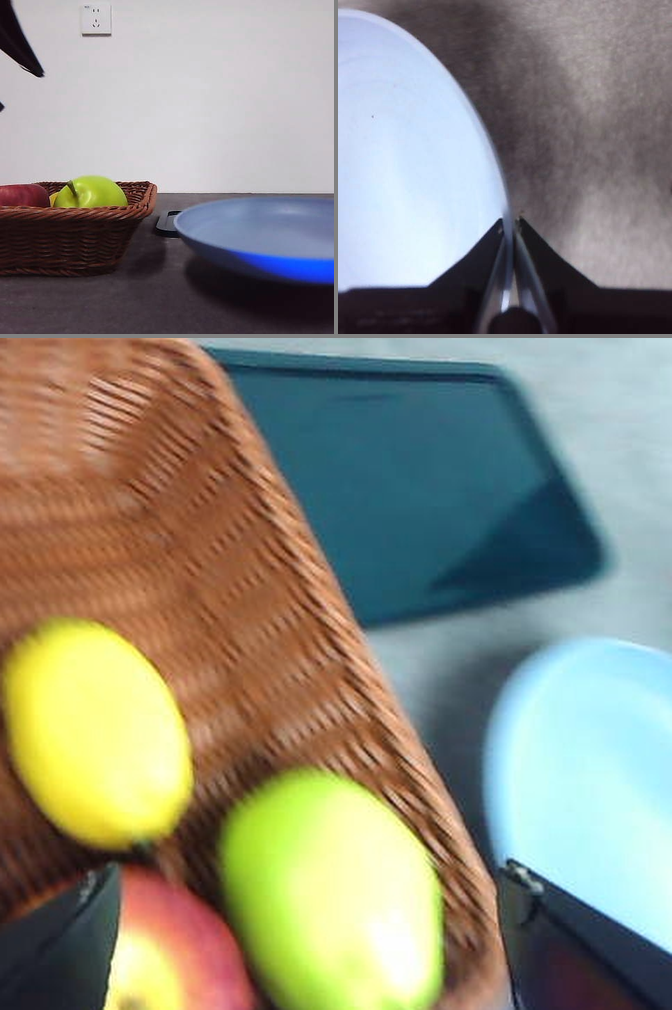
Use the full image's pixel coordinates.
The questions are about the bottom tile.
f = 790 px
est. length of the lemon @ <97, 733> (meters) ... 0.078
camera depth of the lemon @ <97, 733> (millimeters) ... 245
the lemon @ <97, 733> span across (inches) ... 2.2
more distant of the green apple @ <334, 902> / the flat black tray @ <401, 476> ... flat black tray
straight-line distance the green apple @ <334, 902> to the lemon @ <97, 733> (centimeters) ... 9.0
